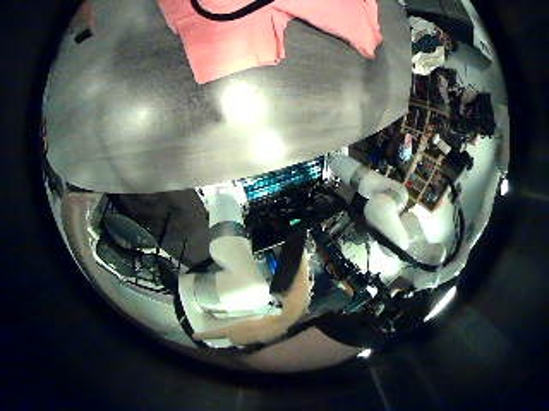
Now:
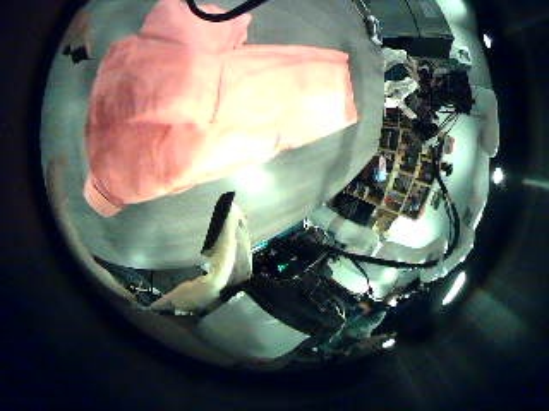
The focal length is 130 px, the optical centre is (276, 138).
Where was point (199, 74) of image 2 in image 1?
out of view
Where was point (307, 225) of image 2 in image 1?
[328, 175]
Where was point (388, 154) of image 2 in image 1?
[414, 134]
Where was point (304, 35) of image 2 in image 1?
out of view
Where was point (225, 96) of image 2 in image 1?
out of view
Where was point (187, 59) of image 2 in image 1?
out of view
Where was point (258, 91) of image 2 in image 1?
out of view
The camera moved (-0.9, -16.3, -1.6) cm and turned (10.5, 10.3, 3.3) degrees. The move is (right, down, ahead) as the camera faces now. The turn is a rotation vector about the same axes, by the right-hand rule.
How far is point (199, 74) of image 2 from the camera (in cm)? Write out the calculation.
Match in image 1: out of view, so can't triangulate
Depth by eye ≈ 13.1 cm
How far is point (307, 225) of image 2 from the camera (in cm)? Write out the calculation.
Match in image 1: (328, 175)
Lens distortion: too large to triangulate
Depth by eye ≈ 53.9 cm
